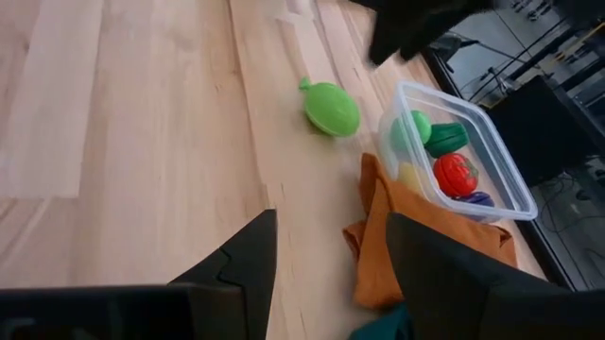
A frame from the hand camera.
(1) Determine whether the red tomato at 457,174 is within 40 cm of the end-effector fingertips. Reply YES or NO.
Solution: YES
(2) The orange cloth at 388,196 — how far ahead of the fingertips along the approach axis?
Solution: 164 mm
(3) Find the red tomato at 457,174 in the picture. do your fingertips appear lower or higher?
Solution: lower
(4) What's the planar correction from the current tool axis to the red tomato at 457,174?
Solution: right by 175 mm and down by 73 mm
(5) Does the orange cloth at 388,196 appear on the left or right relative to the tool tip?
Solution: right
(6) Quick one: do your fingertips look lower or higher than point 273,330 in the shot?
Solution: higher
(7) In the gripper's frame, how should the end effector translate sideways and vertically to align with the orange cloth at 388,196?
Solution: right by 70 mm and down by 65 mm
